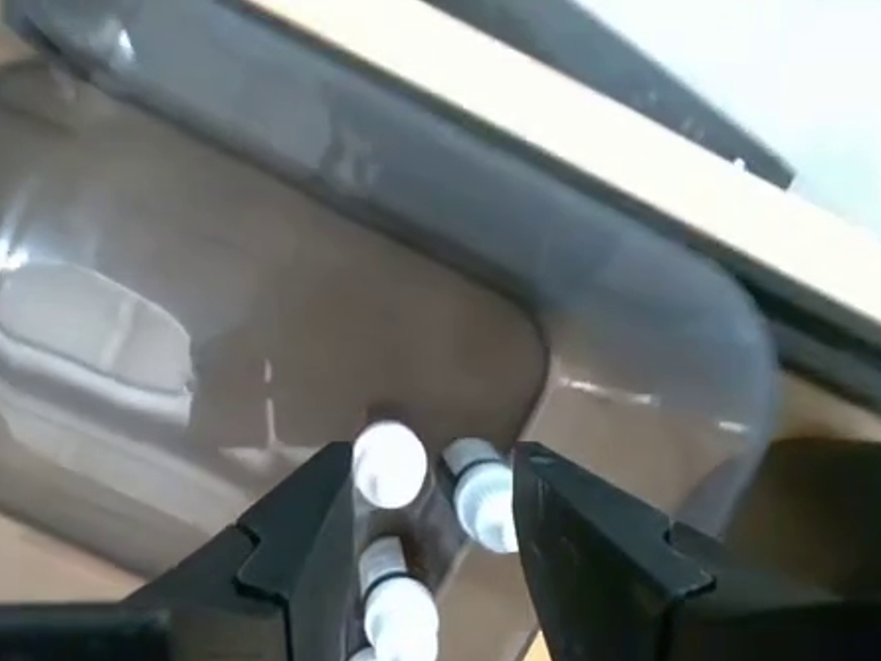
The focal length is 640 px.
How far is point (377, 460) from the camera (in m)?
0.137
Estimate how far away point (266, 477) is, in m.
0.181
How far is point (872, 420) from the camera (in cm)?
18.3
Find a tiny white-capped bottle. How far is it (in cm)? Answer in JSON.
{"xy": [389, 460], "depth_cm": 13.7}
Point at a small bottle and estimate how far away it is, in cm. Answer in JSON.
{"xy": [400, 610], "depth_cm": 14.8}
